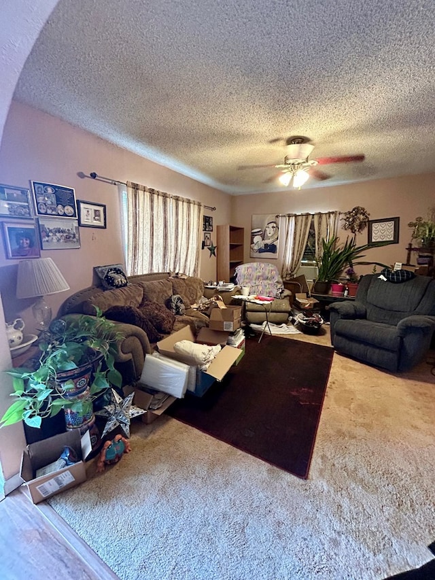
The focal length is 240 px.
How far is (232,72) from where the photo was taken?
154cm

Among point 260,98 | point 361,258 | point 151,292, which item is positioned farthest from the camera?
point 361,258

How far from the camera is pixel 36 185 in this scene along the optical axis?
206cm

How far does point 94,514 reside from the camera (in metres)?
1.26

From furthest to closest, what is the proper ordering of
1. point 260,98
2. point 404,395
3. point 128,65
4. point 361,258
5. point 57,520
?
point 361,258 → point 404,395 → point 260,98 → point 128,65 → point 57,520

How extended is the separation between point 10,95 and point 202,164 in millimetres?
2549

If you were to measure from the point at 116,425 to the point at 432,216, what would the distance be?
491cm

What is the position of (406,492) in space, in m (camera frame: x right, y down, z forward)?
(1.06, 1.13, 1.37)

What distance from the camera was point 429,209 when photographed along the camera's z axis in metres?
3.75

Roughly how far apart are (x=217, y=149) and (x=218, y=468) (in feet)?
9.95

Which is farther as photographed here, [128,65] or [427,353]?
[427,353]

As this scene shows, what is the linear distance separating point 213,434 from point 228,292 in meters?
2.39

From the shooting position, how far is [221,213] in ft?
16.6

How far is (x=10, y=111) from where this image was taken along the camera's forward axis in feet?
6.14

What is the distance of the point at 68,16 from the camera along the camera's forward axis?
1.14 metres

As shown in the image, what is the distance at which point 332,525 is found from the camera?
1210 millimetres

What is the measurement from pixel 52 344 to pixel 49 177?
1.56 metres

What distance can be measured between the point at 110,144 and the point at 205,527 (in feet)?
10.9

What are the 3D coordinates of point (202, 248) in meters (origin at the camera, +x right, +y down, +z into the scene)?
(-0.28, -0.76, 4.50)

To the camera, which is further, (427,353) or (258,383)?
(427,353)

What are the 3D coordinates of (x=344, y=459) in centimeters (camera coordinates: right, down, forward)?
(82, 109, 157)

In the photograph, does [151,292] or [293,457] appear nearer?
[293,457]

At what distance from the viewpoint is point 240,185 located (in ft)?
15.0
